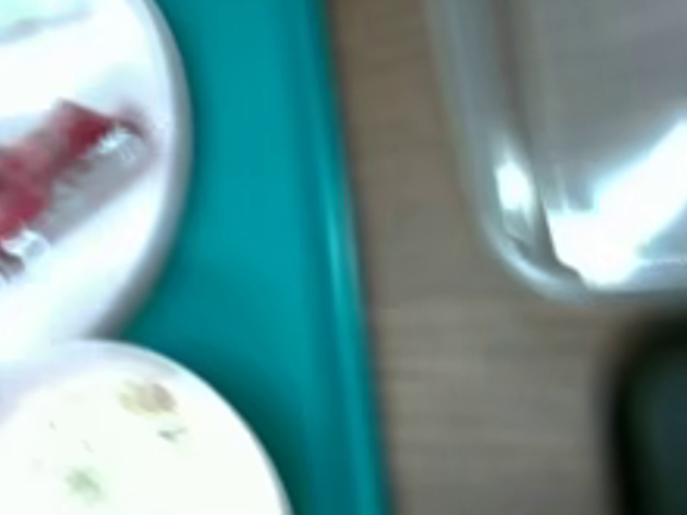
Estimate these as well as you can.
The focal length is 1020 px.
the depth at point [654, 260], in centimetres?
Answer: Around 32.4 cm
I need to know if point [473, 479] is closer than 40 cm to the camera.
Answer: Yes
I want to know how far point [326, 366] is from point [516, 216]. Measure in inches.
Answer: Around 2.9 in
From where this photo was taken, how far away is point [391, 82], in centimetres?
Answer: Around 34.7 cm
